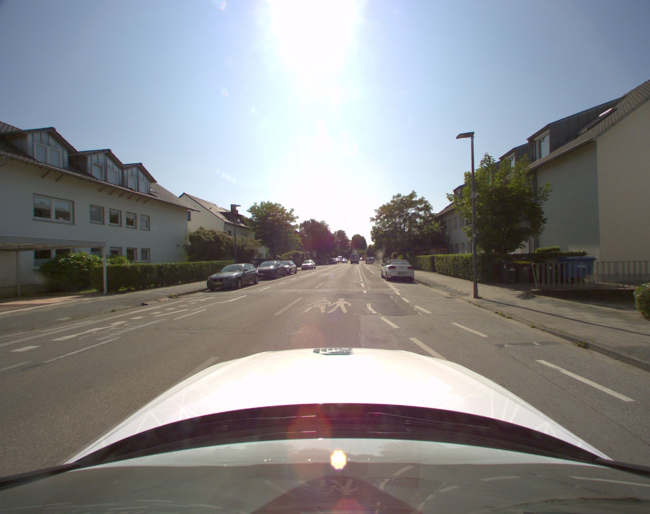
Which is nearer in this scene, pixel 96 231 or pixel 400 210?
pixel 96 231

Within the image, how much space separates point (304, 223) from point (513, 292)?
2440 inches

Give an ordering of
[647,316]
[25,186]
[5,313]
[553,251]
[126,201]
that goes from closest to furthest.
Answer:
[647,316] → [5,313] → [553,251] → [25,186] → [126,201]

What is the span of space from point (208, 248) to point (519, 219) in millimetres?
24437

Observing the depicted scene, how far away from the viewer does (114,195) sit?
17.9 meters

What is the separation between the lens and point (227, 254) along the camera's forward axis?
25.2 meters

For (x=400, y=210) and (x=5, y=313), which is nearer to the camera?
(x=5, y=313)

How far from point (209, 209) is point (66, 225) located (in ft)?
60.6

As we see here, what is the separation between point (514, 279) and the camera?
1141 centimetres

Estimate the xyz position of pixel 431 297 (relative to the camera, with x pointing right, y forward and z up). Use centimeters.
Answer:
(371, 885, -151)

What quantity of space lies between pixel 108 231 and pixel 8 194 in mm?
5155

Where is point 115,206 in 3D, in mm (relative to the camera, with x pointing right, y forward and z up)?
(-15790, 17917, 3596)

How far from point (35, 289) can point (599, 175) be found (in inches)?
1161

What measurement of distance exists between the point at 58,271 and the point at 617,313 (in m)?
22.1

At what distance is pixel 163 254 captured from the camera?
73.1 feet

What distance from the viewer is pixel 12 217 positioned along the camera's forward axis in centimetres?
1257

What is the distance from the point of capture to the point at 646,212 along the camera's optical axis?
11.1 m

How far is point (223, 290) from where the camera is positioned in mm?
13011

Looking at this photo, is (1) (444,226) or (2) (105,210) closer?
(2) (105,210)

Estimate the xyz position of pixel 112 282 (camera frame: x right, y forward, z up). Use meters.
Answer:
(-11.05, 12.38, -1.35)

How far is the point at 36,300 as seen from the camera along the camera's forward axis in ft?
34.9

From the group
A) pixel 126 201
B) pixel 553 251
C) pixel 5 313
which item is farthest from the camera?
pixel 126 201

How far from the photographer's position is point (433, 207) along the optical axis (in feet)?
117
